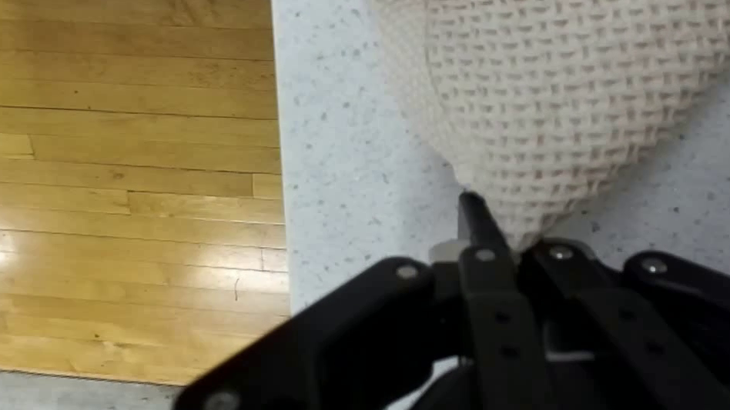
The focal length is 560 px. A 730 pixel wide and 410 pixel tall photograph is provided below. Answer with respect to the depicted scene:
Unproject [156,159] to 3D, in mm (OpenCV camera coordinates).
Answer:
(-434, -96, 1190)

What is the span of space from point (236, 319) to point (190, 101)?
1.729 ft

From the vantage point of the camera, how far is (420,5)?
15.9cm

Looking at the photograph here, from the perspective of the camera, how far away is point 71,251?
1.324 metres

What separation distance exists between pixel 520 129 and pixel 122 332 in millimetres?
1450

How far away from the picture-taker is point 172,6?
1.042 m

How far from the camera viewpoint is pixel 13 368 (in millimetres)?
1509

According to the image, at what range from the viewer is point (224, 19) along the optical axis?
3.407 ft

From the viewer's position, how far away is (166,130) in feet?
3.792

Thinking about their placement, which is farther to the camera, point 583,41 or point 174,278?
point 174,278

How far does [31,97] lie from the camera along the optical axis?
3.824ft

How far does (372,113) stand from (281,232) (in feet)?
3.480

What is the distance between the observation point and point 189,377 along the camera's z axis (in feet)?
4.756

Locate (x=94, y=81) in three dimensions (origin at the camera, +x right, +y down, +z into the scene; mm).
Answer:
(-538, -248, 1131)

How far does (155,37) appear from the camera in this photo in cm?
107.3

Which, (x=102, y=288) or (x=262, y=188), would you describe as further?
(x=102, y=288)

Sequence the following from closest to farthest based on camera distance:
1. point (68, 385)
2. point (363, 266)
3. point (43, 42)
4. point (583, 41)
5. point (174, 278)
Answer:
point (583, 41)
point (363, 266)
point (43, 42)
point (174, 278)
point (68, 385)

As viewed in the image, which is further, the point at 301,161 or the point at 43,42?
the point at 43,42

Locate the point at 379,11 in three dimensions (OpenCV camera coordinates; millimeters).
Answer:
(4, -58, 166)

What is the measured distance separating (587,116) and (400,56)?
0.057 meters

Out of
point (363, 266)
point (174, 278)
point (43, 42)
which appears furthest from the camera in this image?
point (174, 278)

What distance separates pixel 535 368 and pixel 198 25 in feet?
3.563

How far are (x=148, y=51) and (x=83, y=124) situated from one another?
0.225 metres
